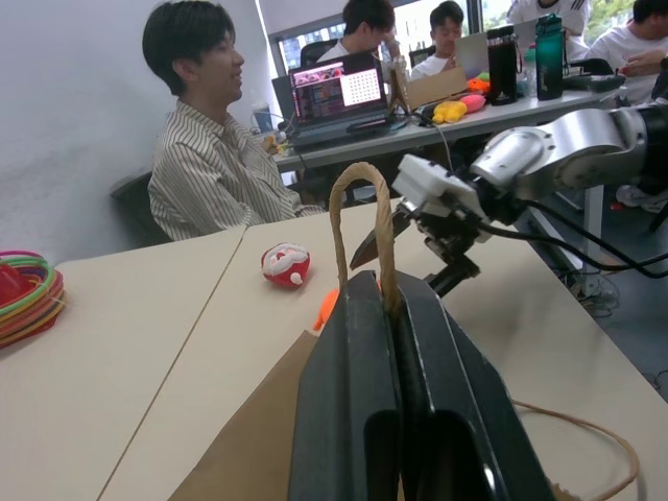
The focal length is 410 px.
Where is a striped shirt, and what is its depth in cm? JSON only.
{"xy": [214, 183], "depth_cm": 87.8}
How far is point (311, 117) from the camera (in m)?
1.362
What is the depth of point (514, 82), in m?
1.171
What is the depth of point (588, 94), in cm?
105.9
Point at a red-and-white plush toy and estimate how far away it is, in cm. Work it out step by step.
Location: (286, 263)
Edge pixels: (261, 258), (306, 270)
Span in the image = sqrt((306 - 261)^2 + (270 - 258)^2) = 47 px
Physical span: about 6.4 cm
Depth = focal length * physical span / span in the image = 410 * 6.4 / 47 = 55.8 cm
